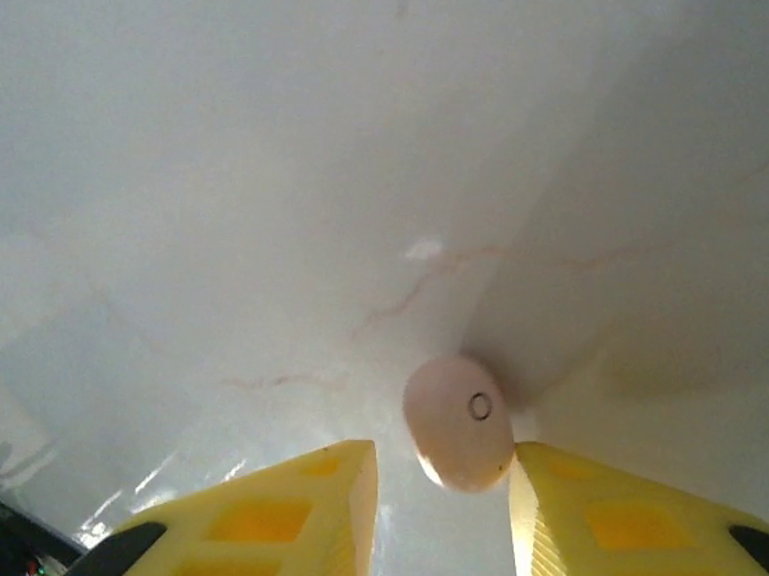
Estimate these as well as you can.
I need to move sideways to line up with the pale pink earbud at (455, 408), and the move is 0.2cm to the right.
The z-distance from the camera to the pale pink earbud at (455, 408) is 8.4cm.
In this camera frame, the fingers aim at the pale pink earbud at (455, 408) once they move up.
